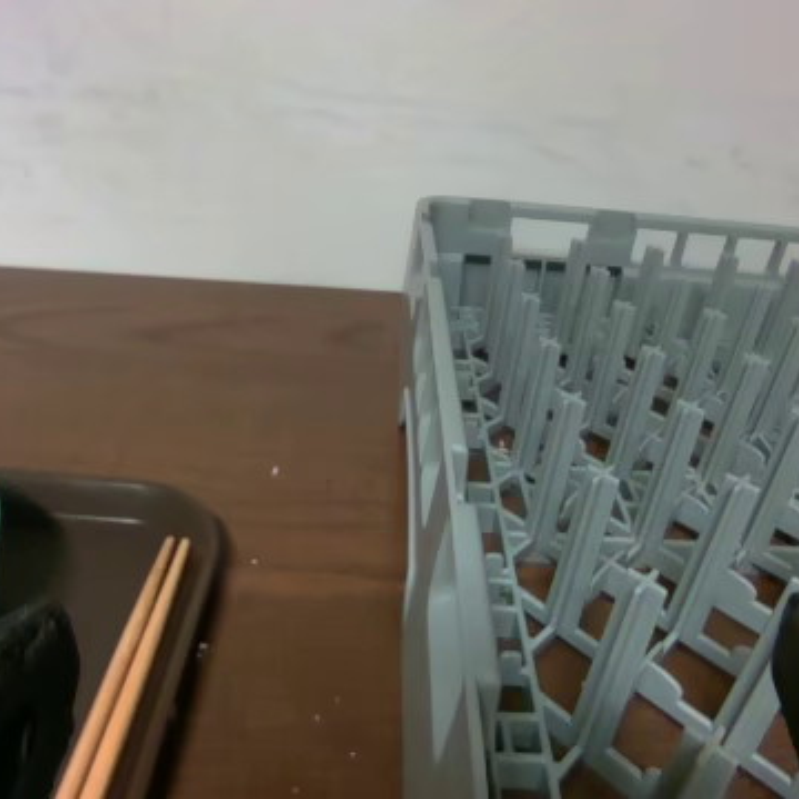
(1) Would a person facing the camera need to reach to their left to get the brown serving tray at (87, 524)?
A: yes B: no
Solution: B
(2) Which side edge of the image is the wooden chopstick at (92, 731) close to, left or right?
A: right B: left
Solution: B
